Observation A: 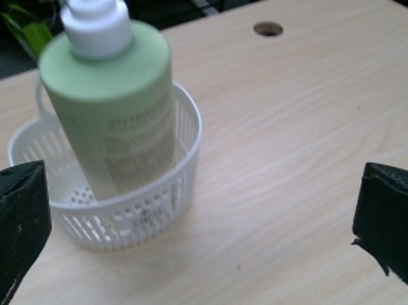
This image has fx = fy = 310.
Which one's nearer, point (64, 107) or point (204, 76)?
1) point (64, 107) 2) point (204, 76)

1

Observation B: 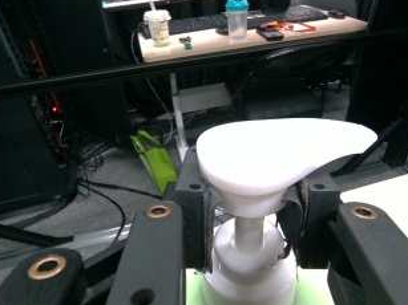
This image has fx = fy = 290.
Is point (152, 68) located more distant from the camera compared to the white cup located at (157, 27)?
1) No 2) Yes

1

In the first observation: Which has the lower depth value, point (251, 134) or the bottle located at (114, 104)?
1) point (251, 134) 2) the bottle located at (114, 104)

2

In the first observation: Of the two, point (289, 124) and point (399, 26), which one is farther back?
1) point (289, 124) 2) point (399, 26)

2

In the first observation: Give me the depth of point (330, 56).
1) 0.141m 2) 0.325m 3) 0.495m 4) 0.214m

3

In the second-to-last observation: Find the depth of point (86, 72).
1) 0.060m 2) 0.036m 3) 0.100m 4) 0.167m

4

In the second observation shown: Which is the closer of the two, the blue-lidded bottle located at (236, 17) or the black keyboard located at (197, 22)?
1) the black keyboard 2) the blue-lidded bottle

2

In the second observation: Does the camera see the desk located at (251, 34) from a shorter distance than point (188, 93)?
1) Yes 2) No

1

